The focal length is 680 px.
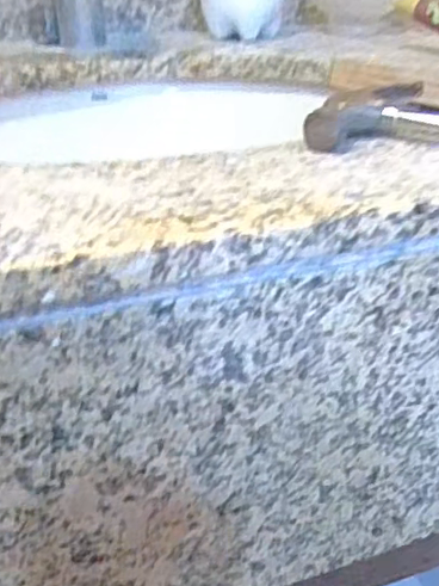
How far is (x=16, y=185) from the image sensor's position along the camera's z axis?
37.2cm

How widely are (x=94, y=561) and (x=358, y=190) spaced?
0.24 metres

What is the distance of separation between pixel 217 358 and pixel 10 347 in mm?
97

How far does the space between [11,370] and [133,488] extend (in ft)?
0.32

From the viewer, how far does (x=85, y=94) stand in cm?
71.5

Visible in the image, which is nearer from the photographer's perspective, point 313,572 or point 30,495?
point 30,495

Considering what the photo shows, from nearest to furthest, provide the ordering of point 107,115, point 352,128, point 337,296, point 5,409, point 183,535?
1. point 5,409
2. point 337,296
3. point 183,535
4. point 352,128
5. point 107,115

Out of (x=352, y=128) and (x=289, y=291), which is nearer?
(x=289, y=291)

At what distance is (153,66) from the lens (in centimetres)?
72.9

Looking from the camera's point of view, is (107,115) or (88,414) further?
(107,115)

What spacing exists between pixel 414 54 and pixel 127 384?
539mm

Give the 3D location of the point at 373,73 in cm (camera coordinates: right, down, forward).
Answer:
(11.6, -16.2, 52.9)

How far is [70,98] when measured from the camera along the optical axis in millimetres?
708

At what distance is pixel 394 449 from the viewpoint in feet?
1.36

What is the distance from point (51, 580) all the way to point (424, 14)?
62.2cm

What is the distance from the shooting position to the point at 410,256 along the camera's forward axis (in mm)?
351

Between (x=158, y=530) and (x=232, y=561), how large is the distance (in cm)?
6.3

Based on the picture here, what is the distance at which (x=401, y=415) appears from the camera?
402mm

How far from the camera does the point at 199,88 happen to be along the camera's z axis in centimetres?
73.9

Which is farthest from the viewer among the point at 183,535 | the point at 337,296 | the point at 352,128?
the point at 352,128

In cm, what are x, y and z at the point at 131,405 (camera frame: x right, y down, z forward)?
(-4.3, 5.5, 33.2)

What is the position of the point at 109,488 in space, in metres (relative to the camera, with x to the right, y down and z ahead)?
(-0.057, 0.102, 0.349)

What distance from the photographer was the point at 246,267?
0.32m
